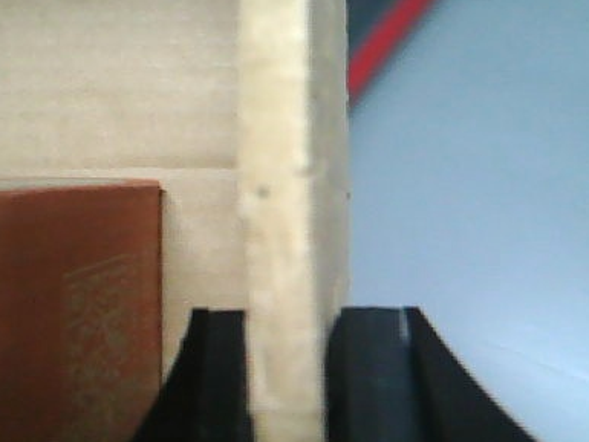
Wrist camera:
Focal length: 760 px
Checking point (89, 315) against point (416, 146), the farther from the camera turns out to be point (416, 146).
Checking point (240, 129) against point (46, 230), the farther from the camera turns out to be point (46, 230).
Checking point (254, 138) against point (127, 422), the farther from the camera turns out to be point (127, 422).
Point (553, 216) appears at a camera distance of 120.6 centimeters.
